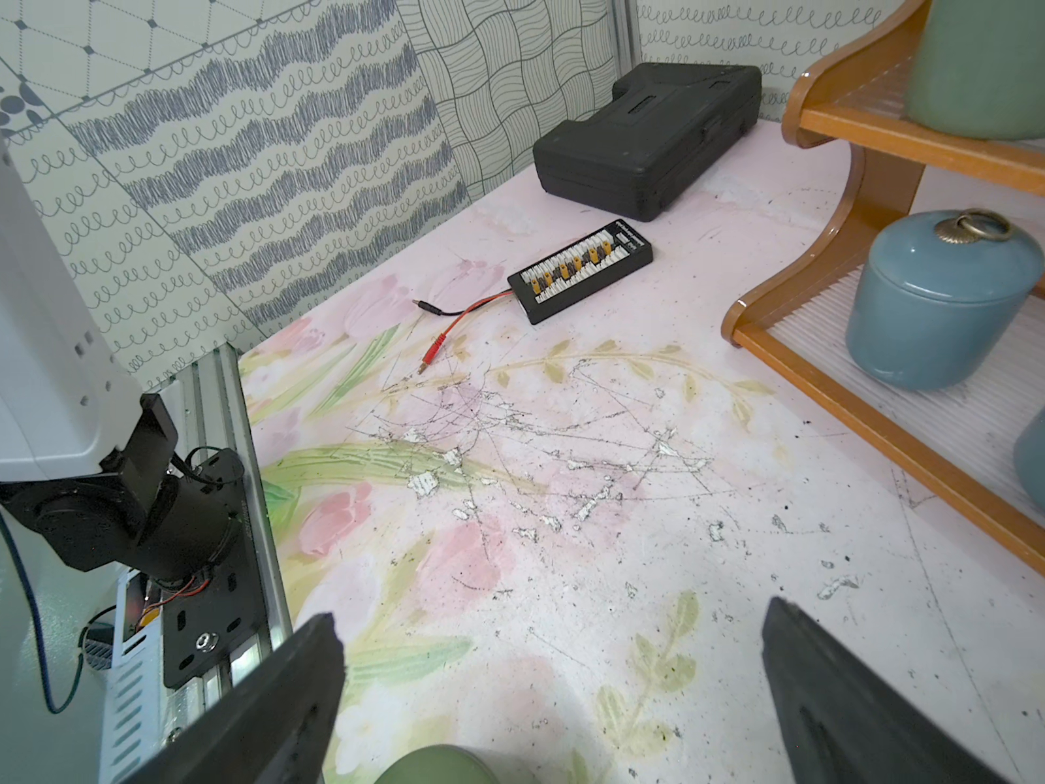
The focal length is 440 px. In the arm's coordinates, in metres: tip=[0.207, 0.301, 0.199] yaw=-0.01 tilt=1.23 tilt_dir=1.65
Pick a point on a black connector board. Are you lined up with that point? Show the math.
Black connector board: at (580, 272)
Where the gripper would land if it went straight down: (635, 747)
Offset right in the image ≈ -0.008 m
Offset up in the image ≈ 0.356 m
Image right, in the arm's axes = (cos(yaw), sin(yaw)) = (cos(-0.01), sin(-0.01)) = (1.000, -0.010)
Image up, in the arm's axes = (-sin(yaw), cos(yaw)) = (0.010, 1.000)
Move = offset right × image right + offset up × image up = -0.008 × (1.000, -0.010) + 0.356 × (0.010, 1.000) = (-0.004, 0.356) m
Target = tip + move = (0.207, 0.301) + (-0.004, 0.356) = (0.203, 0.657) m
Distance to move = √((-0.004)² + 0.356²) = 0.356 m
Lined up (within 0.02 m)? 0.356 ≥ 0.02, so no
